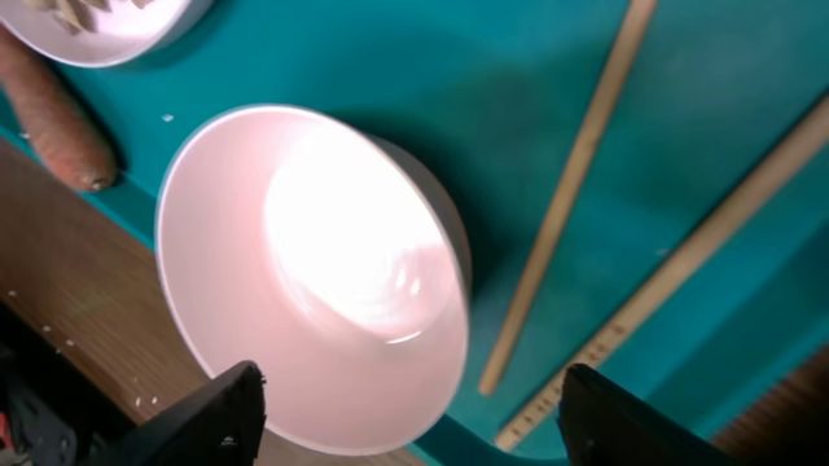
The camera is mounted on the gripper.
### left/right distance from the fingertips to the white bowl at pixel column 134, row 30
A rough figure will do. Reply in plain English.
For the fingers to line up with the white bowl at pixel column 134, row 30, the hand should shift 0.13 meters to the left.

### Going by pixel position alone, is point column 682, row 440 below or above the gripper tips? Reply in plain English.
In the camera image, point column 682, row 440 is below the gripper tips.

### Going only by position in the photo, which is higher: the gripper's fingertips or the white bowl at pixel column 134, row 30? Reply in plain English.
In the photo, the white bowl at pixel column 134, row 30 appears higher than the gripper's fingertips.

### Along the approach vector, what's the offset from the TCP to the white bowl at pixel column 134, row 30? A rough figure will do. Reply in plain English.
The white bowl at pixel column 134, row 30 lies ahead of the gripper tips, along the gripper axis, by 0.13 meters.

